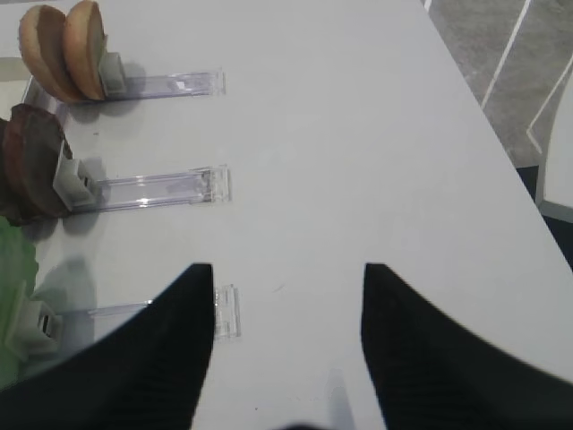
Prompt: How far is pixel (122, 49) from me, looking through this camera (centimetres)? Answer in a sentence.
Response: The z-distance from the camera to pixel (122, 49) is 53.2 centimetres.

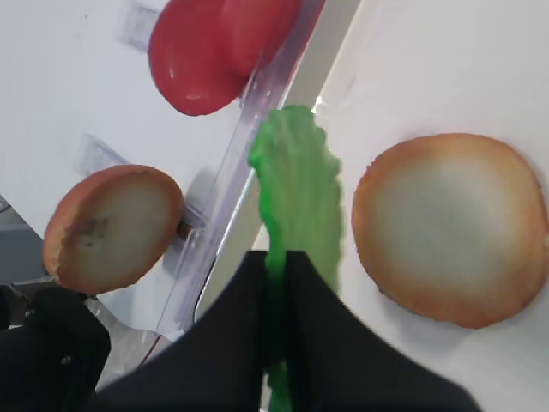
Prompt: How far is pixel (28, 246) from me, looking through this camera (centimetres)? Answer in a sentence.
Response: The z-distance from the camera to pixel (28, 246) is 90.7 centimetres.

